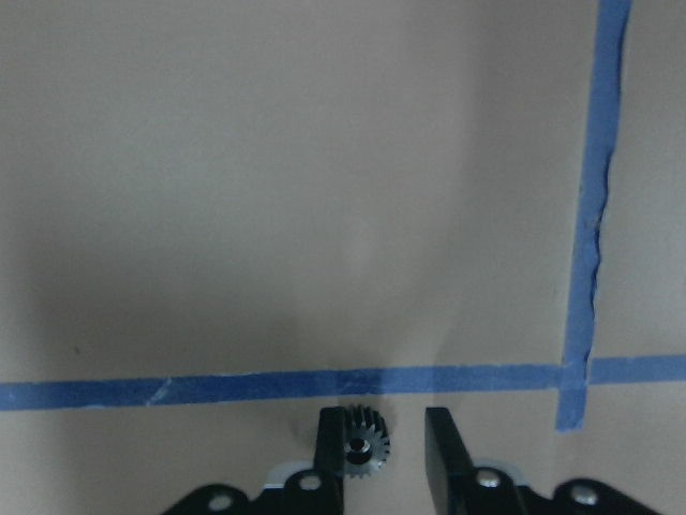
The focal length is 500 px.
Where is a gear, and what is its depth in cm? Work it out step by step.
Location: (368, 442)
Edge pixels: (367, 407), (367, 474)
Span in pixels = 474 - 407 = 67 px
Real span: about 2.1 cm
Depth = focal length * real span / span in pixels = 500 * 2.1 / 67 = 15.7 cm
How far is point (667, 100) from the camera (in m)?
0.150
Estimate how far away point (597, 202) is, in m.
0.156
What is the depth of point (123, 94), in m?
0.141
